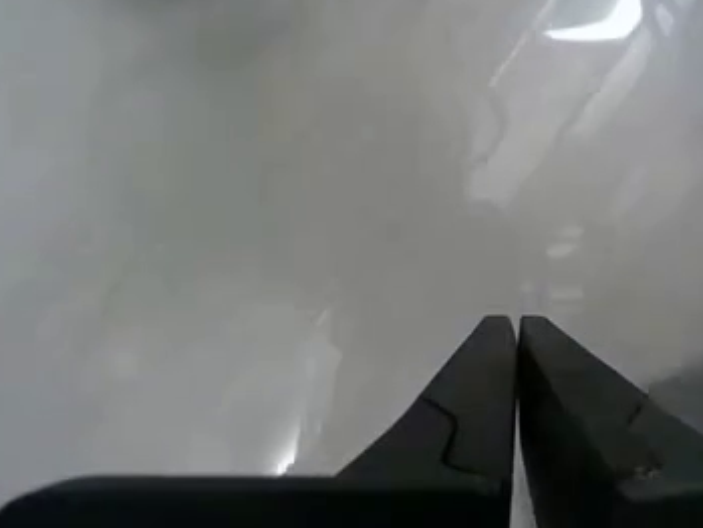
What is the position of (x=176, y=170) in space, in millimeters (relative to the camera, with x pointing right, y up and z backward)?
(-38, 21, -151)

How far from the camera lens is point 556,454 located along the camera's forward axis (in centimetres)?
7.4

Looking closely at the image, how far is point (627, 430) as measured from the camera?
0.207 ft

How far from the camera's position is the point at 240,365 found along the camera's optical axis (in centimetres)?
15.7

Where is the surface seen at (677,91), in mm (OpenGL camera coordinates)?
(76, 40, -140)

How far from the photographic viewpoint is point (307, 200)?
0.15 meters

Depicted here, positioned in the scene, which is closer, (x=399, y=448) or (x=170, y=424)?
(x=399, y=448)

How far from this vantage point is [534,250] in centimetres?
14.8

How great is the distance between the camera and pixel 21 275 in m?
0.16

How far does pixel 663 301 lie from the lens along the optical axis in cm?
14.8

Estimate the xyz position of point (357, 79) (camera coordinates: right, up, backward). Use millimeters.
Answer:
(2, 41, -145)

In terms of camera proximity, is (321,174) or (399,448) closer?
(399,448)

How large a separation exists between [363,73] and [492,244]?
48 millimetres

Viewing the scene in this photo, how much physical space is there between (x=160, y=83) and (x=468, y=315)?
0.09 m

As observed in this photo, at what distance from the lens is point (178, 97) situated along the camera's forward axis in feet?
0.49

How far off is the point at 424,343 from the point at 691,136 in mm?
80

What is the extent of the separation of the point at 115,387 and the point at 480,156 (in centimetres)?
9.9

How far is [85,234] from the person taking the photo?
0.15 m
